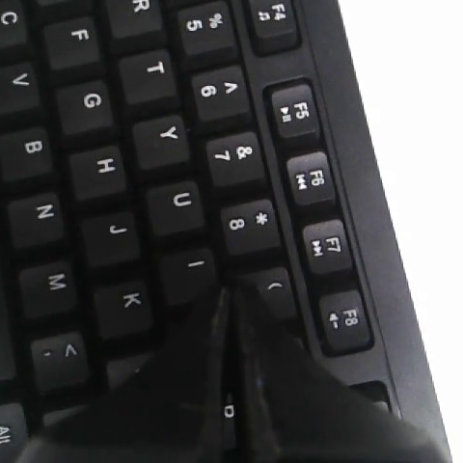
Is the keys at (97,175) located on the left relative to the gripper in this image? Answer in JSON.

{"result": true}

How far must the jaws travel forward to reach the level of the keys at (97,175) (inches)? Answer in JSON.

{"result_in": 1.0}

